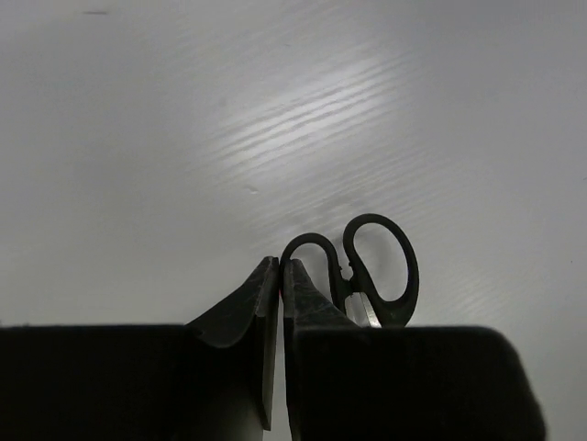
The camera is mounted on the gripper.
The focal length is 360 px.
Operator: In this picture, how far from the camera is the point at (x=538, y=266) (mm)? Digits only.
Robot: 177
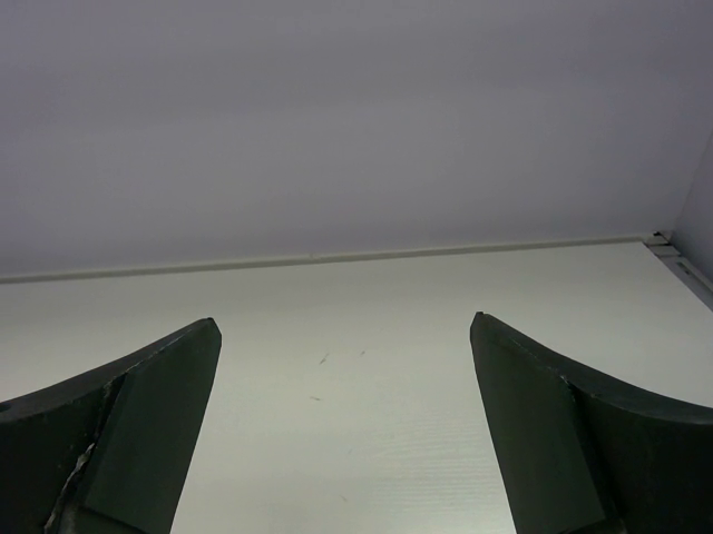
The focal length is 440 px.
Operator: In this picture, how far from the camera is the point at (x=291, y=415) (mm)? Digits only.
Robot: 427
